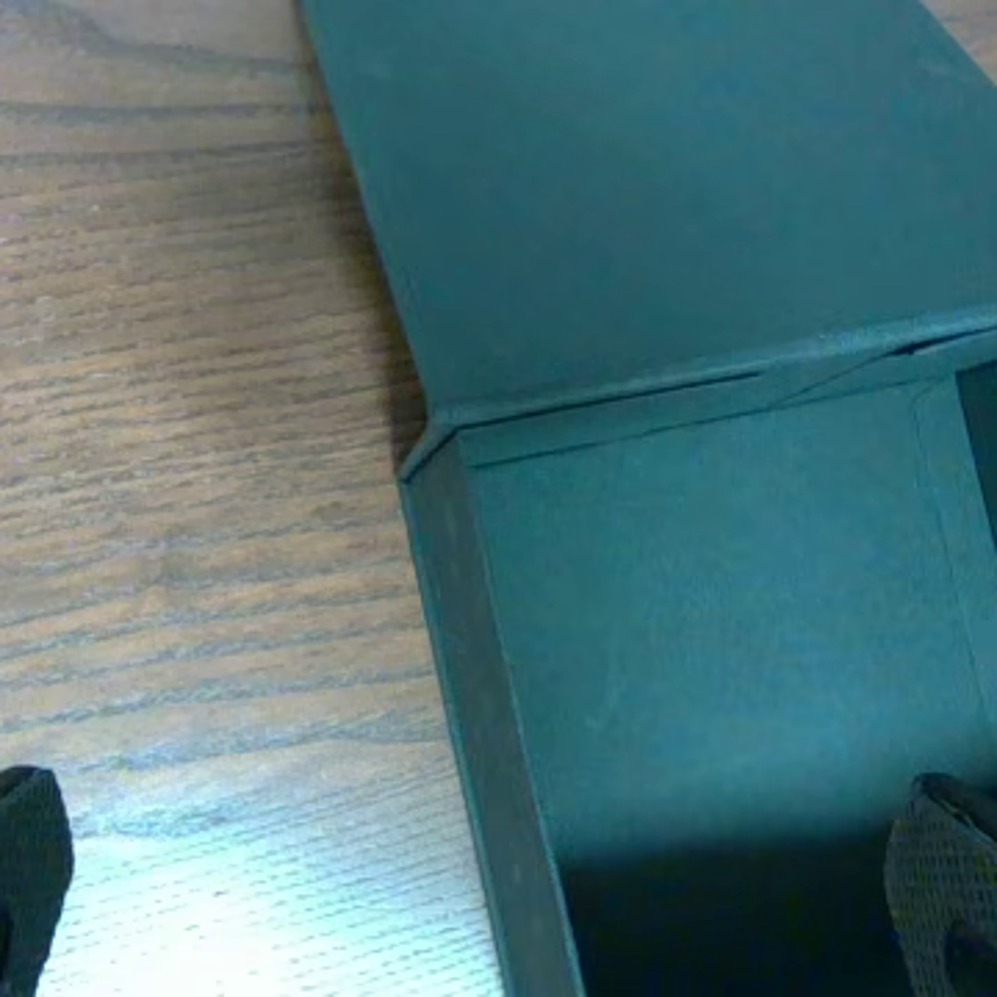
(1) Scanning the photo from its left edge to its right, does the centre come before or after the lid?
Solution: before
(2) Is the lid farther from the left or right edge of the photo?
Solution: left
